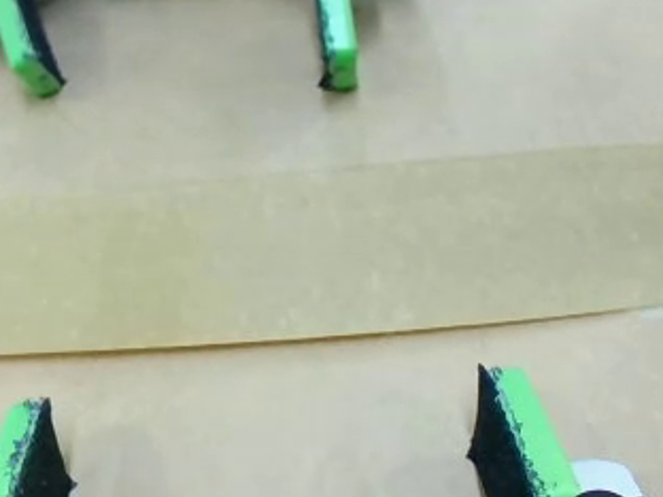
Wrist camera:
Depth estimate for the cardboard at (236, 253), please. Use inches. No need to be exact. about 7 in
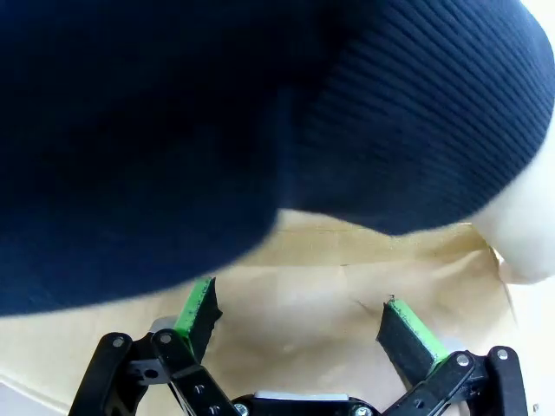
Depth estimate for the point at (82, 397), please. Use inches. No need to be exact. about 3 in
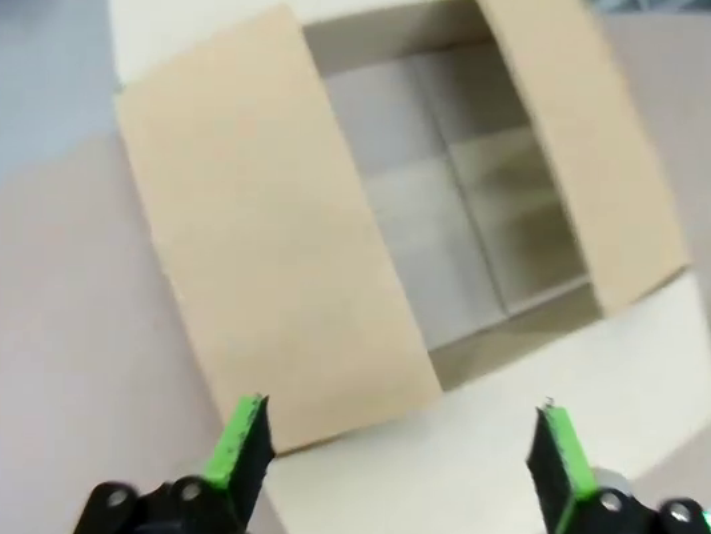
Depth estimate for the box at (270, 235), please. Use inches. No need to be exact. about 10 in
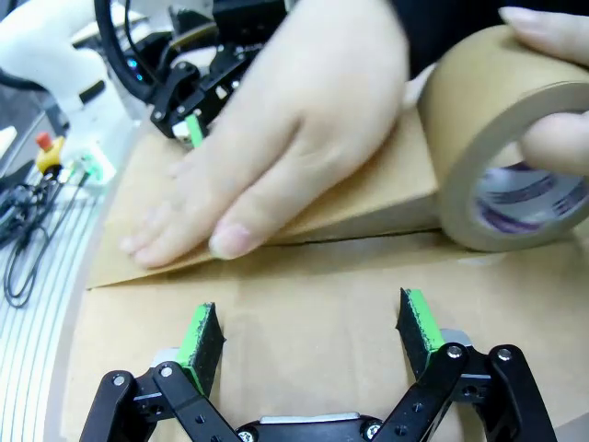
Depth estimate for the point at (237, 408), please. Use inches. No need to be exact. about 5 in
